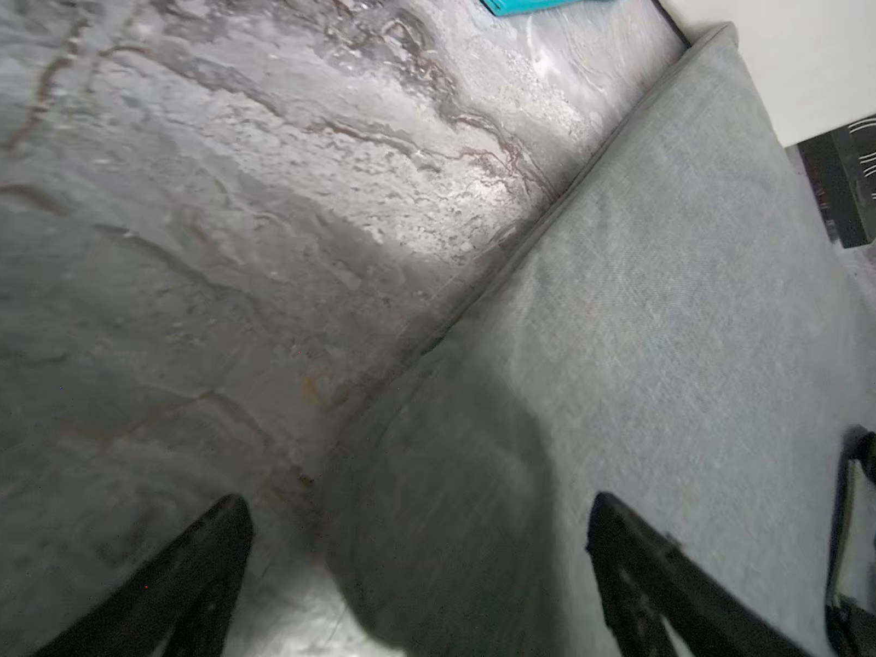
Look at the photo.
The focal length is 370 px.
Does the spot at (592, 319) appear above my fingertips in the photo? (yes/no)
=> yes
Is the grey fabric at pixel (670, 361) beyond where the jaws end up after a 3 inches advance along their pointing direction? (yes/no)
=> no
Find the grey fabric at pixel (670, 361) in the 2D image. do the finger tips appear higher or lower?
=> lower
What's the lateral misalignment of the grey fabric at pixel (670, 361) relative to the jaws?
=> 4.0 inches to the right
